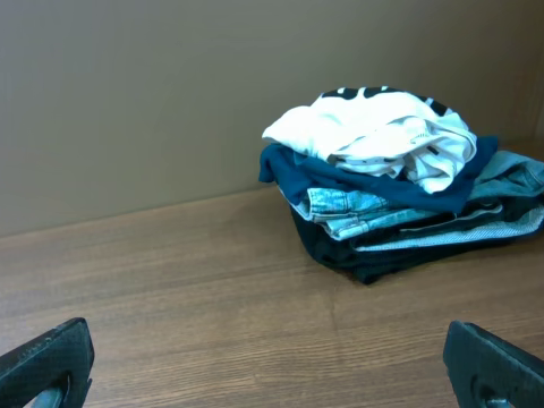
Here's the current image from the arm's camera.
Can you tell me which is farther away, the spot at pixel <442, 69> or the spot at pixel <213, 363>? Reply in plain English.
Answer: The farther one is the spot at pixel <442, 69>.
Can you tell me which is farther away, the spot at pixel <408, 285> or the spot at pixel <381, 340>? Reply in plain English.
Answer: The farther one is the spot at pixel <408, 285>.
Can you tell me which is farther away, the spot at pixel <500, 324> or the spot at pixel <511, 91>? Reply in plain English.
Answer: The farther one is the spot at pixel <511, 91>.
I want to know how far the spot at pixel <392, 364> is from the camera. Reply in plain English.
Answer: Estimated at 293 mm.
